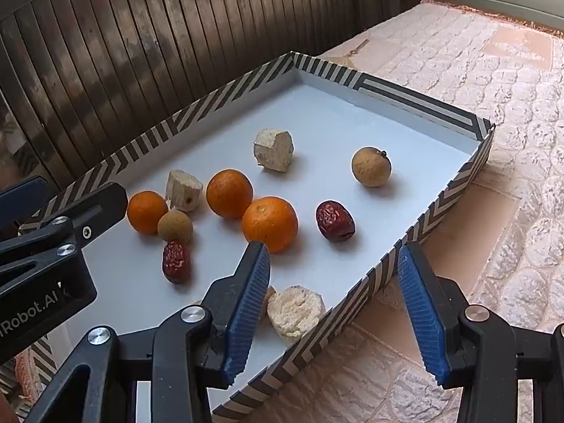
1. The small brown fruit at (372, 167) should sit in the middle of the final image. Adding canvas is not allowed, only trimming: which side, right or left?
left
2. Would a robot that believes the small brown fruit at (372, 167) is further left than the orange at (271, 220) in this view be mistaken?
yes
